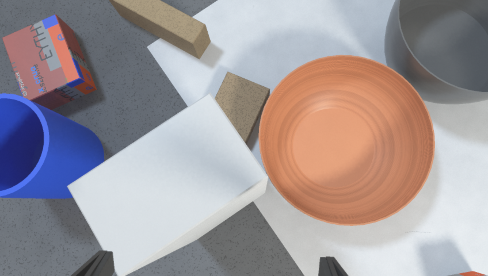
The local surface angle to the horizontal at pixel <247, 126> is 1°.
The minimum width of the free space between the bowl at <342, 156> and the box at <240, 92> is 1.7cm.
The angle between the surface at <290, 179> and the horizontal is 42°.
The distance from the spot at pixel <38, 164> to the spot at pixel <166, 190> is 15.4cm.
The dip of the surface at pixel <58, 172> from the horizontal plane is 90°.
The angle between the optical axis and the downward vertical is 11°.
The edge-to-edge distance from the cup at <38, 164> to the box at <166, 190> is 7.4cm.
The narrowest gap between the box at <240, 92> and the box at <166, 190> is 0.9cm.
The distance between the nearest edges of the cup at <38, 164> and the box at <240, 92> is 10.4cm.
